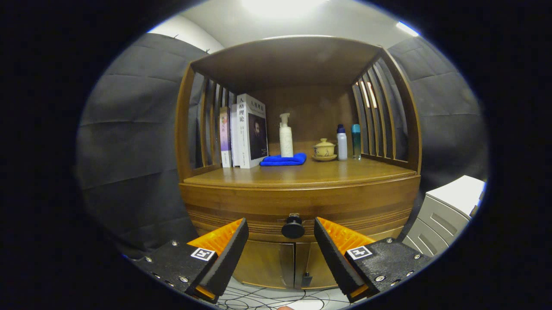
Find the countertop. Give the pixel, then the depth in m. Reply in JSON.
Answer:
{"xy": [302, 174], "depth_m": 0.299}

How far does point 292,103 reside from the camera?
568mm

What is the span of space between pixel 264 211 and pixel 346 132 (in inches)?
19.57

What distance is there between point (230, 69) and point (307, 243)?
0.584 metres

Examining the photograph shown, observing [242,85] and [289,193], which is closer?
[289,193]

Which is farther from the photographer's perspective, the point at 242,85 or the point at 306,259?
the point at 242,85

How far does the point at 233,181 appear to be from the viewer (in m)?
0.274

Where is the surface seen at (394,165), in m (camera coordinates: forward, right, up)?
(0.276, 0.299, -0.016)

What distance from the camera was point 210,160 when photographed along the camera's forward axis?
0.412m

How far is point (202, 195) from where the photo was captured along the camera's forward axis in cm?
26.0

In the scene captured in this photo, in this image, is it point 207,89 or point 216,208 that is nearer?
point 216,208

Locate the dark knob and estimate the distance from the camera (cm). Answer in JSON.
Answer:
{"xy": [293, 227], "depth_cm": 19.6}

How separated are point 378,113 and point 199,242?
50.2 cm

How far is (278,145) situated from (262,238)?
1.420 feet

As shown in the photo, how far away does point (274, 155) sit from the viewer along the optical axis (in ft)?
1.969

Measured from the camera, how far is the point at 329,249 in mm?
86

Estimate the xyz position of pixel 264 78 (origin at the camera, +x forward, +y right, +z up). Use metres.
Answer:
(0.455, -0.058, 0.362)

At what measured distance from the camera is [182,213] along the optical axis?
0.710 m

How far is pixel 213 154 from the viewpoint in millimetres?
421
